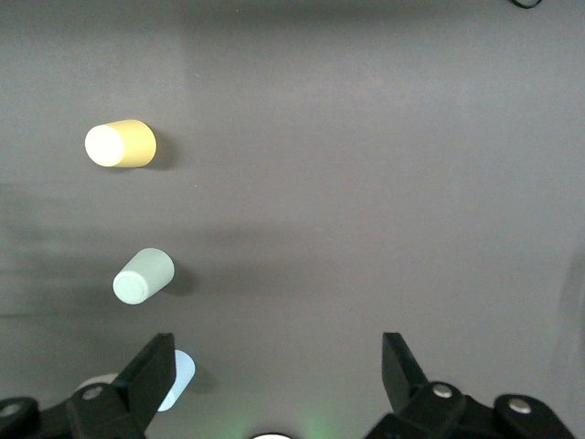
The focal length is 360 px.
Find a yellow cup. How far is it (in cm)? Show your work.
Location: (122, 144)
Endpoints: (85, 143), (155, 143)
Apparent size = 155 - 85 = 70 px
True size: about 10.2 cm
Depth = focal length * true size / apparent size = 360 * 10.2 / 70 = 52.5 cm
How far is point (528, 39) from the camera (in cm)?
50.7
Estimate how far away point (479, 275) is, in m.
0.60
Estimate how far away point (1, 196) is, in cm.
60.0
